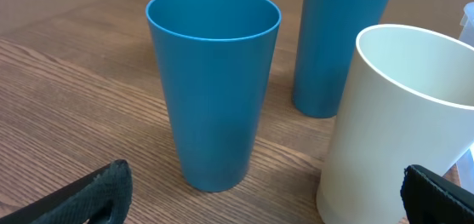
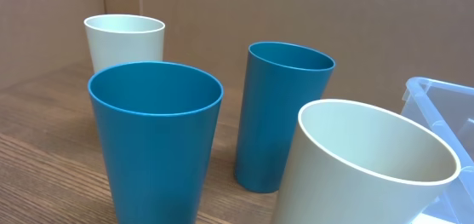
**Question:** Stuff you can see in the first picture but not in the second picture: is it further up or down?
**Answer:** Down.

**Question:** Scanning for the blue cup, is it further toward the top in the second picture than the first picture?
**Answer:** No.

